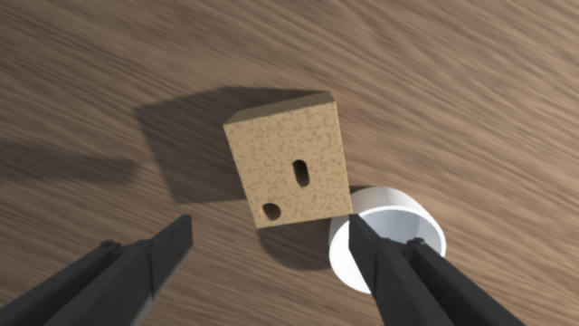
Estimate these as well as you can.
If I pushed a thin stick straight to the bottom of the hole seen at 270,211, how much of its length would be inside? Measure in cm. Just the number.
2.2
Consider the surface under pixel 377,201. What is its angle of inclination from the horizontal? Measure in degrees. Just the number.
87
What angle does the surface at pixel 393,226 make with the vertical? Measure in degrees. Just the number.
90
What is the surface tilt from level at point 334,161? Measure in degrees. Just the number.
0
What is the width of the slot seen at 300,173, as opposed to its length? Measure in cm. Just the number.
1.2
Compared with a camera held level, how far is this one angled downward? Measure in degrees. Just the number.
66
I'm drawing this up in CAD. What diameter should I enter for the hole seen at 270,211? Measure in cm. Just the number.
1.8
